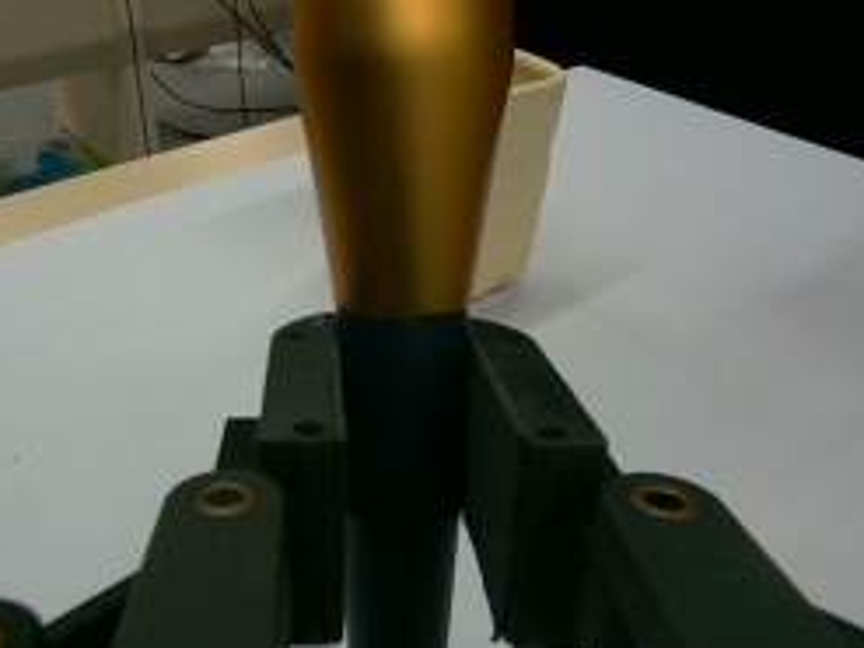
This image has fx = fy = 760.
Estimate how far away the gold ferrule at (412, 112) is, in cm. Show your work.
Actual span ~ 2.1 cm
Endpoints: (302, 112), (501, 112)
Span in pixels = 501 - 302 = 199 px
Distance = focal length * actual span / span in pixels = 760 * 2.1 / 199 = 8.0 cm
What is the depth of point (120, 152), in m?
1.83
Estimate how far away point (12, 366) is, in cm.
34.0
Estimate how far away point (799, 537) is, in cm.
27.2
